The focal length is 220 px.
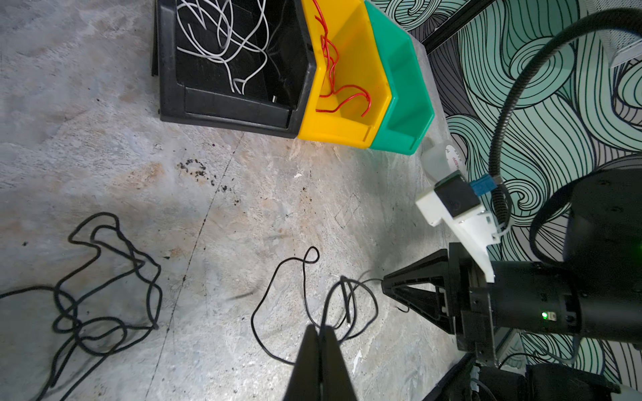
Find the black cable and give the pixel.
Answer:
(304, 277)

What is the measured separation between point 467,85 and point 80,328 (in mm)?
860

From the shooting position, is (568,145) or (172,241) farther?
(568,145)

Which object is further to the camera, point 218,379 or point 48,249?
point 218,379

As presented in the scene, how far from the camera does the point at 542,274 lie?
0.626ft

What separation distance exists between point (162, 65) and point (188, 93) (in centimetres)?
2.1

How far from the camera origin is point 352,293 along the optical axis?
270mm

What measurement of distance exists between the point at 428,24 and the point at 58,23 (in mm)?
809

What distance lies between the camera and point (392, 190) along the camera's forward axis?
377mm

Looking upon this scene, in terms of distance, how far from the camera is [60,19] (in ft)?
0.543

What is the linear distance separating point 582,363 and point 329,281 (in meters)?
0.661

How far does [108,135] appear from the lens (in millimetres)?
166

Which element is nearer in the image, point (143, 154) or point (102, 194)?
point (102, 194)

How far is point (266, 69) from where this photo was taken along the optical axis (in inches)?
10.09

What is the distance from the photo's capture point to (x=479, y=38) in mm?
617

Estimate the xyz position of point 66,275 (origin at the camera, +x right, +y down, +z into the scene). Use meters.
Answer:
(-0.151, 0.039, 0.136)

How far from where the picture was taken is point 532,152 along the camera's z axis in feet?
1.788

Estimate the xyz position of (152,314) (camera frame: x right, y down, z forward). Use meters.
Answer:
(-0.113, 0.070, 0.156)
